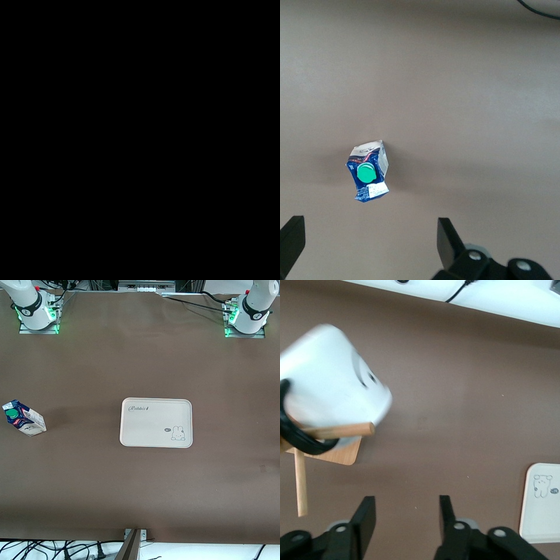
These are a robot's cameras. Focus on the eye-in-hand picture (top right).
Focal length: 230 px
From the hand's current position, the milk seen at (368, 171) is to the left.
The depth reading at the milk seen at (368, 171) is 15.3 inches.
